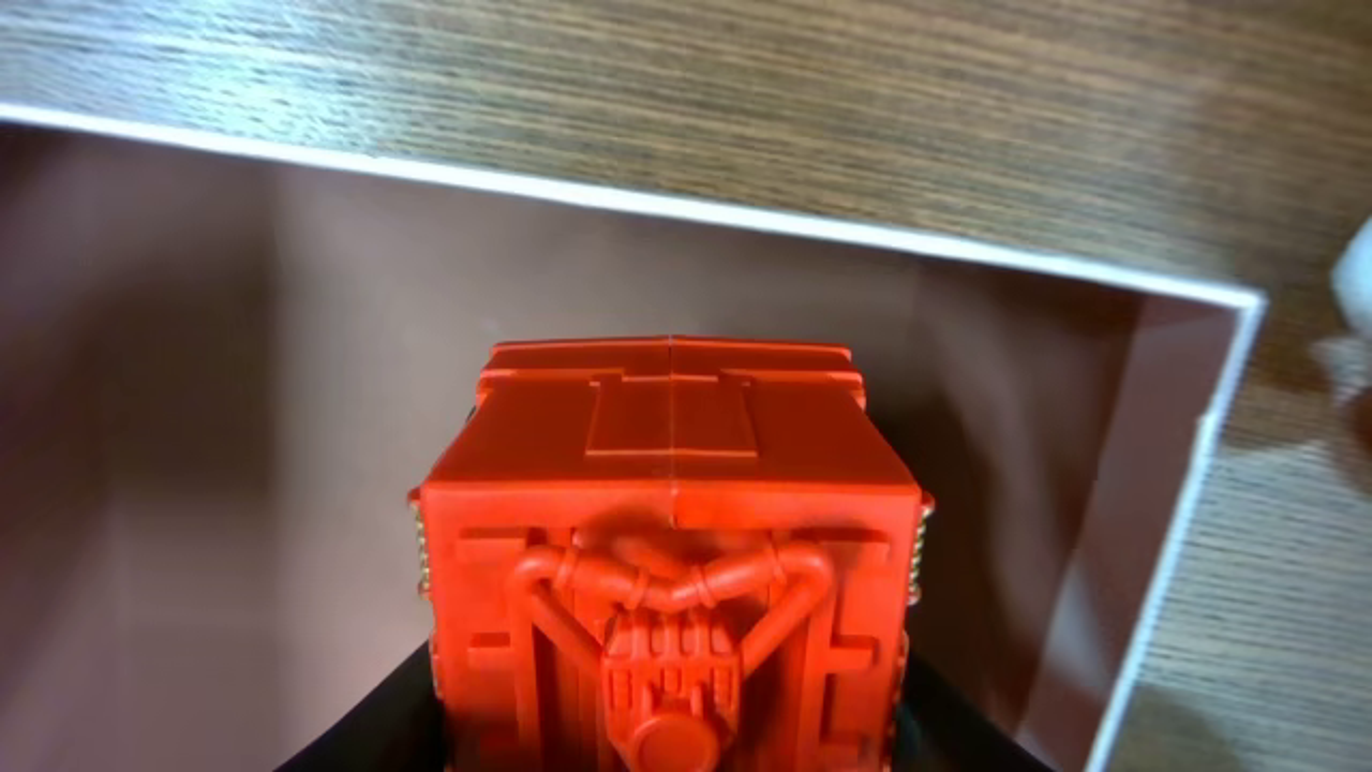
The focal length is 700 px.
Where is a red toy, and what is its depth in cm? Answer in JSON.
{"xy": [674, 505], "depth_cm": 6.3}
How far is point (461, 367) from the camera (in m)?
0.165
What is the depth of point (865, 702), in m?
0.068
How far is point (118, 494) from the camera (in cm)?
17.1
